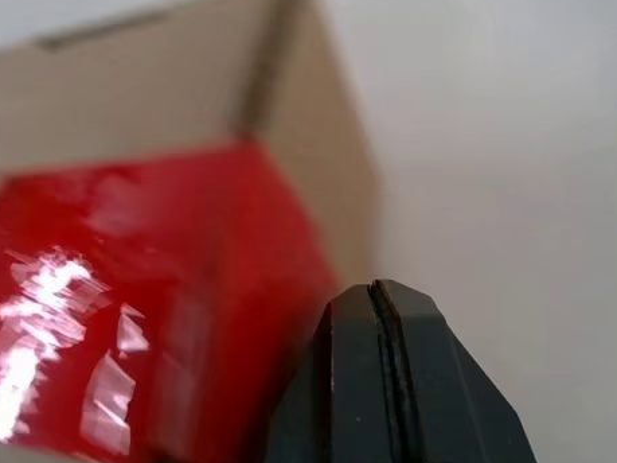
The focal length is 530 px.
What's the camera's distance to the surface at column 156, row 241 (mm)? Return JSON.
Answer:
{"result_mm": 80}
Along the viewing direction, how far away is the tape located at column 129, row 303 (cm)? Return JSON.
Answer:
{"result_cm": 7.7}
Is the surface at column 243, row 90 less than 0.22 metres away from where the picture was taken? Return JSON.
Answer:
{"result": true}
